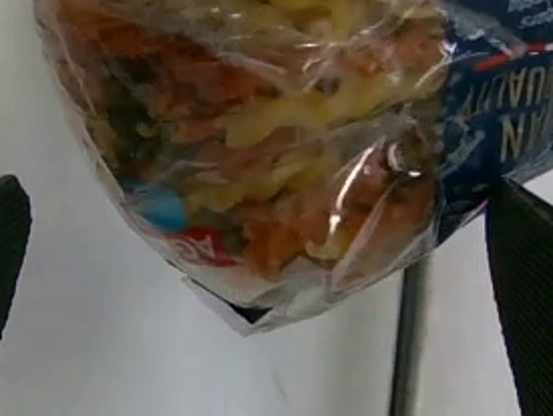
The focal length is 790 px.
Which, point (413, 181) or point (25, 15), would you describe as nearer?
point (413, 181)

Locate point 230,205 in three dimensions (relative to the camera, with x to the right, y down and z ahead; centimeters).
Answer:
(-0.8, -0.1, 13.1)

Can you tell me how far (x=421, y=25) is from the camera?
118 mm

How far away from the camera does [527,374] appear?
5.12 inches

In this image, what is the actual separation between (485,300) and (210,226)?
29.2cm

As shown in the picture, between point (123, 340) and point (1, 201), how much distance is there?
8.07 inches

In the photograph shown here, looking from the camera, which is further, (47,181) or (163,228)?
(47,181)

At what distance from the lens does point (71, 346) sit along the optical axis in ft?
1.08

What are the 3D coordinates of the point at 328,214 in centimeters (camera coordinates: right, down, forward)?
(0.9, 0.1, 13.1)

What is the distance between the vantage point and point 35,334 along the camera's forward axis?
0.33 m

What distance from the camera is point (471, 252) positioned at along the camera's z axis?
0.40m

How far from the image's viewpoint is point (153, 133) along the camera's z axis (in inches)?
4.96

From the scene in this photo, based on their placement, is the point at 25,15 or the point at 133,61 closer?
the point at 133,61

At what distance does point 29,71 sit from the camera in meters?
0.33

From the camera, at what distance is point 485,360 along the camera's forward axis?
39.5cm

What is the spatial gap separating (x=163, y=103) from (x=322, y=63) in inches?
1.01

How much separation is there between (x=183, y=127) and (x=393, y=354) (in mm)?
277

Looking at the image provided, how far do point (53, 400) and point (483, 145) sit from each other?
9.49 inches

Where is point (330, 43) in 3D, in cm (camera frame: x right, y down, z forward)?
(0.8, -2.5, 11.6)

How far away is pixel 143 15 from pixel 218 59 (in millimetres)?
13

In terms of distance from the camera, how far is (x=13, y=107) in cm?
32.9
